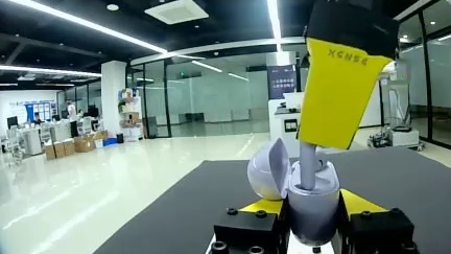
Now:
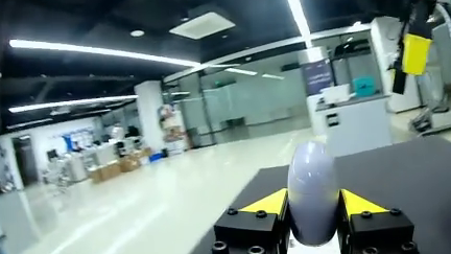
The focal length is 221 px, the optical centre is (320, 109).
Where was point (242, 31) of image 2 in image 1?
[215, 24]
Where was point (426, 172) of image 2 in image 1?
[395, 181]
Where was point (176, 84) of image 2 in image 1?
[142, 68]
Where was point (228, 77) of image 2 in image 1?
[193, 70]
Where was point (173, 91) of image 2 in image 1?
[138, 76]
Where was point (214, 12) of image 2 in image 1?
out of view
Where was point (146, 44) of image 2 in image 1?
[120, 21]
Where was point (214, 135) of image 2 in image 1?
[171, 127]
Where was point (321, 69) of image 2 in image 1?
[286, 74]
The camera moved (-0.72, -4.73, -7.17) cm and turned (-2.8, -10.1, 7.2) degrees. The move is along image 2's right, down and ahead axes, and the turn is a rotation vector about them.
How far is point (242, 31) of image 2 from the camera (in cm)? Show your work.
In image 1: (215, 24)
Lens distortion: too large to triangulate
Depth by eye ≈ 441.2 cm
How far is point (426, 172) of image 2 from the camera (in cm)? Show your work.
In image 1: (395, 181)
Lens distortion: too large to triangulate
Depth by eye ≈ 47.2 cm
